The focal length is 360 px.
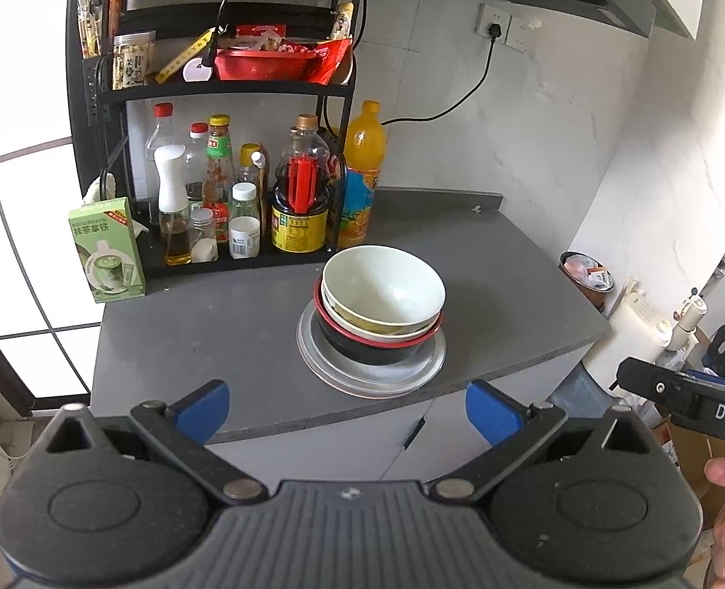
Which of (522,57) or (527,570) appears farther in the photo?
(522,57)

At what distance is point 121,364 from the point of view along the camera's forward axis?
41.4 cm

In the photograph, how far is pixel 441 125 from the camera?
2.576ft

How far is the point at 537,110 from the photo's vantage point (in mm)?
834

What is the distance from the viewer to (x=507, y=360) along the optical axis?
0.57 m

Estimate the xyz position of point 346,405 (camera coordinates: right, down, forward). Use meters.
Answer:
(-0.020, 0.142, 0.453)

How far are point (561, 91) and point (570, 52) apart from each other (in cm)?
12.8

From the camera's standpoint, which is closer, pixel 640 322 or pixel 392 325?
pixel 392 325

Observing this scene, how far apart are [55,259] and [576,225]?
1.74 m

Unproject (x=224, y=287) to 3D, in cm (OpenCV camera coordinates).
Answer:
(-22.6, -1.1, 56.5)

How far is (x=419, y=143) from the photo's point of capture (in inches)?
31.48

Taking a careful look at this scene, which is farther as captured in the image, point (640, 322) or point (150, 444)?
point (640, 322)

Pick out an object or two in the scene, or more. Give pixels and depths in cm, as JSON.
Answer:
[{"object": "metal plate", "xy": [416, 369], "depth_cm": 46.1}, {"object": "green carton", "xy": [107, 249], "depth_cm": 43.2}, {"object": "grey counter", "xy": [197, 332], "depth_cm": 48.8}, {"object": "top bowl", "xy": [385, 286], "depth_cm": 51.1}, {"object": "orange drink bottle", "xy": [363, 172], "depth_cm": 60.5}, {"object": "black rack", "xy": [105, 94], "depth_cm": 35.6}]

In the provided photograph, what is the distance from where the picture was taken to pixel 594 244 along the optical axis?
1.23m

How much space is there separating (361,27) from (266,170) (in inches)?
12.33

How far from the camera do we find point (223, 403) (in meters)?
0.12

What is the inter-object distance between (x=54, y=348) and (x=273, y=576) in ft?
4.00

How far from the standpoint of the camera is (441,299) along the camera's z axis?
44.1 cm
